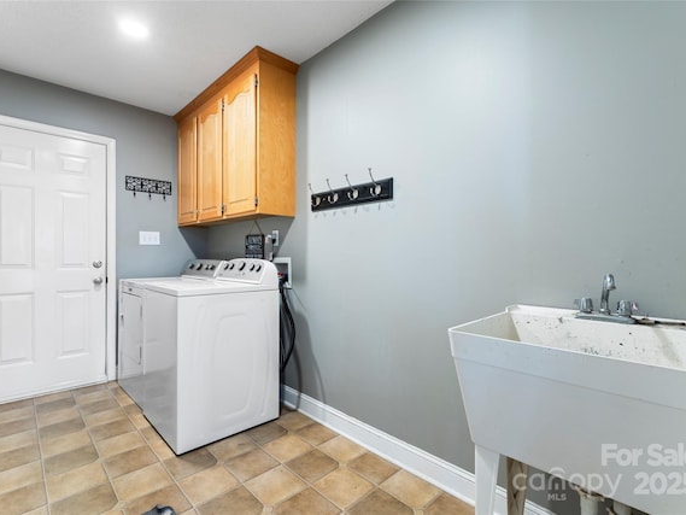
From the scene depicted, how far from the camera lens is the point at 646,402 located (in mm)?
697

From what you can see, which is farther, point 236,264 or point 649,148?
point 236,264

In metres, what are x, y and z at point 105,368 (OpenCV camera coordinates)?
(-2.04, 0.95, 2.83)

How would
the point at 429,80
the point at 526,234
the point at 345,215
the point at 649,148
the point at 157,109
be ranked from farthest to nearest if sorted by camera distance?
1. the point at 157,109
2. the point at 345,215
3. the point at 429,80
4. the point at 526,234
5. the point at 649,148

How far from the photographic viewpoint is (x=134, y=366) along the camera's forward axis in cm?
239

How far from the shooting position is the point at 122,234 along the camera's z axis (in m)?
2.91

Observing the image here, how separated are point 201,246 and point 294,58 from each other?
6.78ft

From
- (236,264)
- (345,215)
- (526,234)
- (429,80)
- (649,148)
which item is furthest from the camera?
(236,264)

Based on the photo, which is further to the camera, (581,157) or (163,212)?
(163,212)

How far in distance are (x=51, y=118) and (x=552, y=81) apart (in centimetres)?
339

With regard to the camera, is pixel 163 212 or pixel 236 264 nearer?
pixel 236 264

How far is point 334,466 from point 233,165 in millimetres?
2032

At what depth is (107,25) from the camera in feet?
6.29

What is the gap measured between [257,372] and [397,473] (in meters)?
0.99

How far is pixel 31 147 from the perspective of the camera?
250 cm

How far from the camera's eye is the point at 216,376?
1.92 m

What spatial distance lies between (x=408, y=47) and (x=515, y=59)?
0.58 metres

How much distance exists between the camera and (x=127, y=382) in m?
2.56

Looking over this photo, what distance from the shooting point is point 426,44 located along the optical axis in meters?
1.63

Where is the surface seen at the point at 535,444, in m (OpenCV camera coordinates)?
(0.50, 0.48, 0.86)

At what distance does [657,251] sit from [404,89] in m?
1.27

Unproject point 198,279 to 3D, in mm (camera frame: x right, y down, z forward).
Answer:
(-1198, 179, 2733)

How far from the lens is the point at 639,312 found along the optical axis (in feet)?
3.53
